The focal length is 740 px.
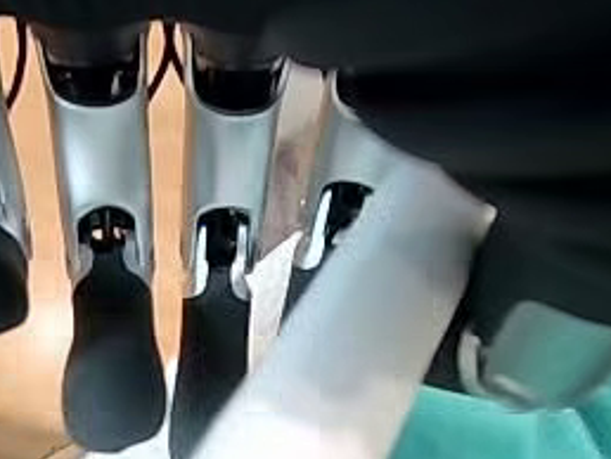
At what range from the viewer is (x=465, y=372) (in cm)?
9.3

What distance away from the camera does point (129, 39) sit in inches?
3.81

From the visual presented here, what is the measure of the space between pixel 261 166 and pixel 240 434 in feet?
0.205

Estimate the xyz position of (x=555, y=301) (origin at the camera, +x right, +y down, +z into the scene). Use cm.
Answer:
(2.5, 0.8, 8.1)

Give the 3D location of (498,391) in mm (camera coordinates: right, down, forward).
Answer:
(23, 20, 93)

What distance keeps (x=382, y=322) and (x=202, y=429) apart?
1.90 inches

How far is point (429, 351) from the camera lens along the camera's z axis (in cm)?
8.9

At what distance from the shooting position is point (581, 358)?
8.5cm

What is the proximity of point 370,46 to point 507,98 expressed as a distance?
12 millimetres

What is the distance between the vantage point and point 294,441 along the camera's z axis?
70 millimetres

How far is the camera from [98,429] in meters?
0.110

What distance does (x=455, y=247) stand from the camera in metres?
0.095

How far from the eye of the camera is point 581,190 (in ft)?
0.221

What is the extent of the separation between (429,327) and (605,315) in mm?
18

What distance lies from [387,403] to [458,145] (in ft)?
0.093

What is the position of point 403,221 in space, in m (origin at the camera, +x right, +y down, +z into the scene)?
(0.012, -0.001, 0.095)

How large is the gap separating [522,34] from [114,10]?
1.68 inches

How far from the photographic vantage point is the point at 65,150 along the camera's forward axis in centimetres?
11.6
